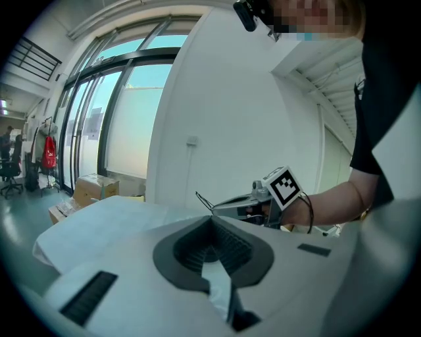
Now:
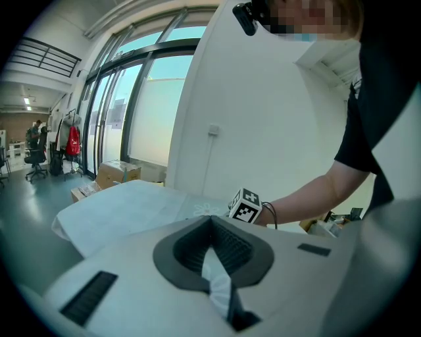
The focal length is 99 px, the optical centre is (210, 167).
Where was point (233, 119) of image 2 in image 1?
[211, 129]
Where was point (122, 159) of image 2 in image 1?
[99, 173]
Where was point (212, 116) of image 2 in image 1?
[190, 126]
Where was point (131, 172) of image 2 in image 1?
[109, 187]
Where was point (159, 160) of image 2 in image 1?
[137, 173]
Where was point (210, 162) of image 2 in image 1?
[190, 172]
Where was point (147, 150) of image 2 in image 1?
[124, 162]
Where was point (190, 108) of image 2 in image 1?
[168, 119]
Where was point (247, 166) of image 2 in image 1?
[227, 173]
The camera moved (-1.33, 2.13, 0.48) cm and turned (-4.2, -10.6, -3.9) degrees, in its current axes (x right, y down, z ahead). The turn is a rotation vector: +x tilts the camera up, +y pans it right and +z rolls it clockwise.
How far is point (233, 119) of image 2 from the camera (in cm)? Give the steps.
Match in image 1: (211, 129)
Lens distortion: small
With the camera's turn undone = (211, 129) rotated by (4.2, 10.6, 3.9) degrees = (233, 120)
Disparity in y = 120 - 119 = 1 px, too small to triangulate
Depth ≈ 82.9 cm
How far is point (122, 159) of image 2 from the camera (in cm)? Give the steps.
Match in image 1: (99, 173)
Lens distortion: too large to triangulate
Depth ≈ 130.5 cm
